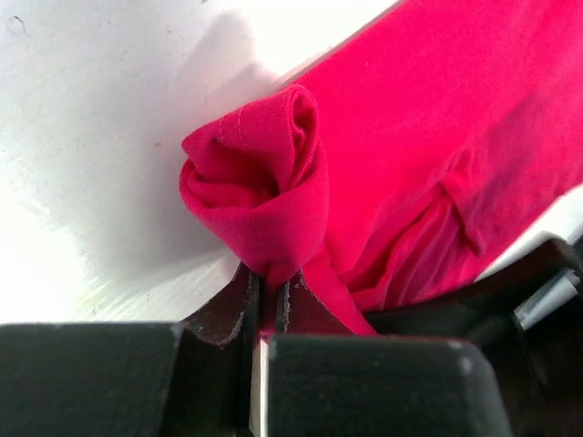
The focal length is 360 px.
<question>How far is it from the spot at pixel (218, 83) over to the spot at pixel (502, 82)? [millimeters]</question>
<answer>163</answer>
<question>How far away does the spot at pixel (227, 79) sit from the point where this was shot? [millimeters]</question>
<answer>121</answer>
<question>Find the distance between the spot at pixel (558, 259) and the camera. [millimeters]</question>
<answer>172</answer>
